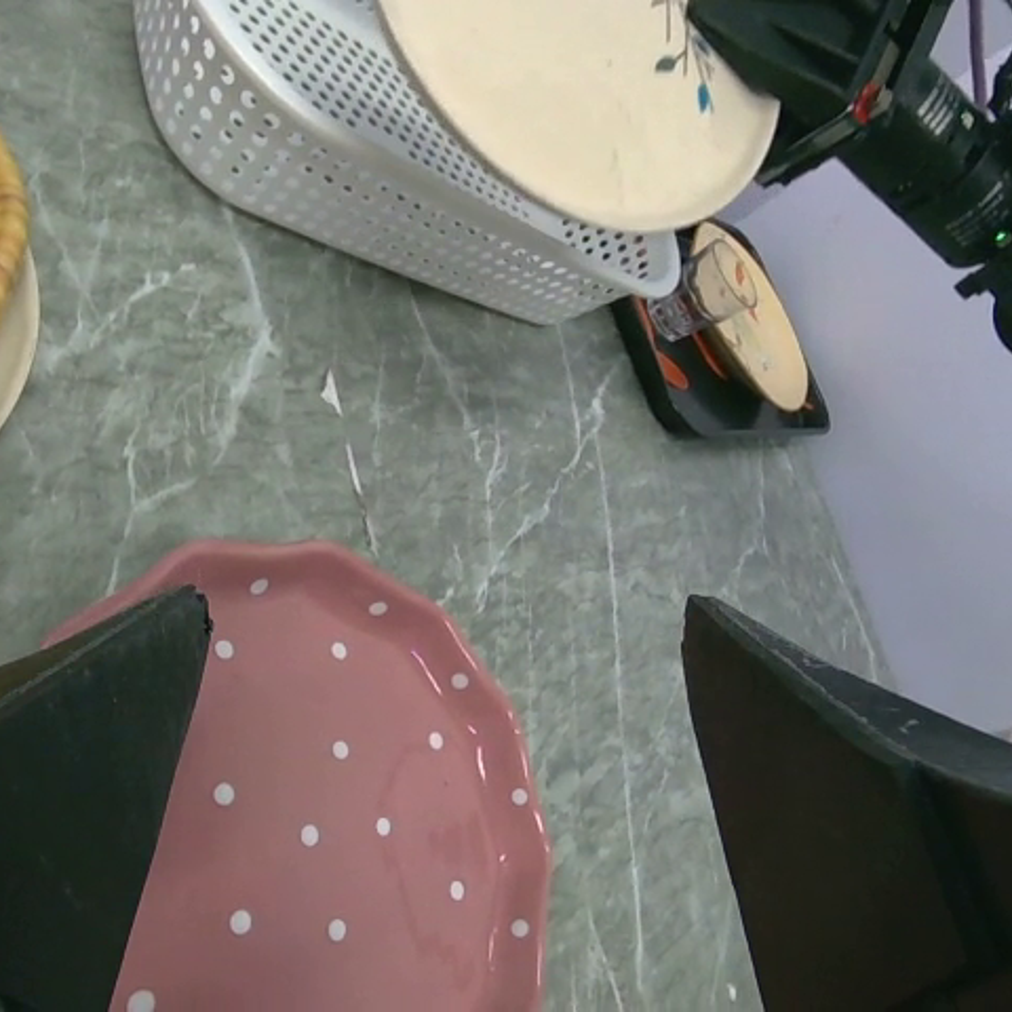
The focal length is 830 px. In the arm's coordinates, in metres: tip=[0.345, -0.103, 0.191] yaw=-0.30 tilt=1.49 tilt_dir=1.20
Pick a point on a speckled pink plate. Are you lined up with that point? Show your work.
Speckled pink plate: at (355, 844)
Where the gripper would land if it went straight down: (83, 792)
Offset right in the picture ≈ 0.074 m
Offset up in the picture ≈ -0.012 m
Picture right, in the arm's axes = (cos(yaw), sin(yaw)) = (cos(-0.30), sin(-0.30)) = (0.955, -0.296)
Picture up, in the arm's axes = (-sin(yaw), cos(yaw)) = (0.296, 0.955)
Move = offset right × picture right + offset up × picture up = 0.074 × (0.955, -0.296) + (-0.012) × (0.296, 0.955) = (0.067, -0.033) m
Target = tip + move = (0.345, -0.103) + (0.067, -0.033) = (0.412, -0.136) m
Length of the move = √(0.067² + (-0.033)²) = 0.075 m
Lined up (within 0.02 m)? 0.075 ≥ 0.02, so no
